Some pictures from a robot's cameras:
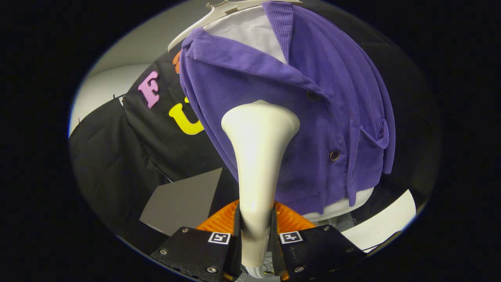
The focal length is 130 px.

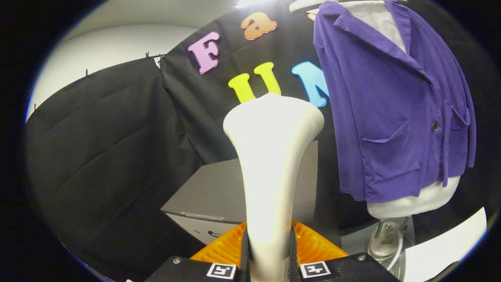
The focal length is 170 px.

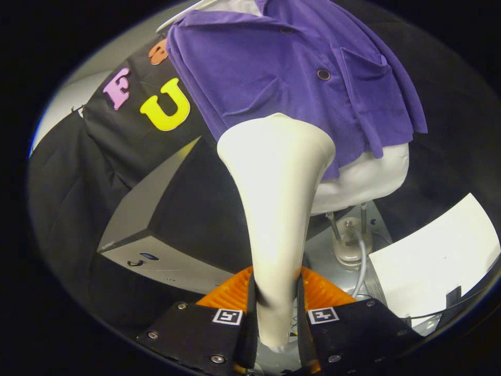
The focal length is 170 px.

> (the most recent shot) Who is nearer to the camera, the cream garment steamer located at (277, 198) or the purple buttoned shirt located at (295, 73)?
the cream garment steamer
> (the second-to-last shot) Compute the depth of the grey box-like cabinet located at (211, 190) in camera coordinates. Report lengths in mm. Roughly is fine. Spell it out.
four hundred seventy-nine millimetres
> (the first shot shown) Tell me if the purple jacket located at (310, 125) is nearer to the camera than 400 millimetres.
yes
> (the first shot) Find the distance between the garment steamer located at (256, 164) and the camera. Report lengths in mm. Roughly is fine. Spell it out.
one hundred twelve millimetres
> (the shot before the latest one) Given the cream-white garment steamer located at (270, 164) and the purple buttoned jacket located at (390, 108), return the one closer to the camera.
the cream-white garment steamer
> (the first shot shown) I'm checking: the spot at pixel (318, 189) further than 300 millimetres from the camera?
no
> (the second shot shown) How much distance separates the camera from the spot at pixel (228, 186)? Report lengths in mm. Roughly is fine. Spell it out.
four hundred sixty-seven millimetres
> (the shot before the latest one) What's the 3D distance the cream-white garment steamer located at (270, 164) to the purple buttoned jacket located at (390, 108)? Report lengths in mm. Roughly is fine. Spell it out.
three hundred thirty-two millimetres
